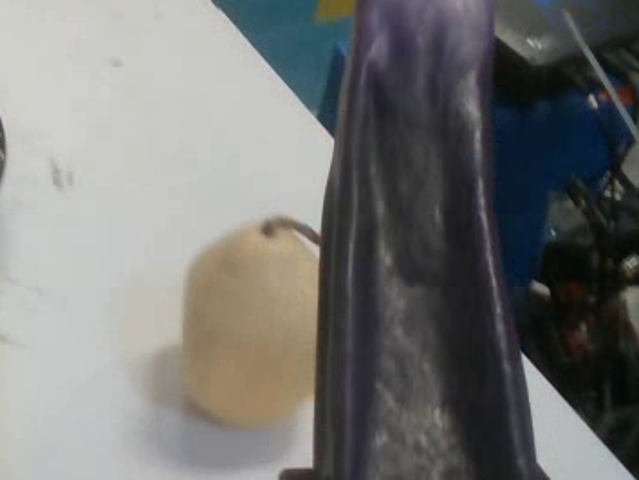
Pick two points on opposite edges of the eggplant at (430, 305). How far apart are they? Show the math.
Real span ≈ 2.8 cm
Edge pixels: (321, 314), (506, 299)
Span in pixels = √((506 - 321)² + (314 - 299)²) = 186 px
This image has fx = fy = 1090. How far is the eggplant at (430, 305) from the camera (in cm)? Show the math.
Depth = focal length · real span / span in pixels = 1090 · 2.8 / 186 = 16.4 cm
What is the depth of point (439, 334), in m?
0.165
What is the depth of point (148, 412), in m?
0.464
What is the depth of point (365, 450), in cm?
15.8
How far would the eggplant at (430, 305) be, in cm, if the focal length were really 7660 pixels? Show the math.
Depth = focal length · real span / span in pixels = 7660 · 2.8 / 186 = 115.3 cm
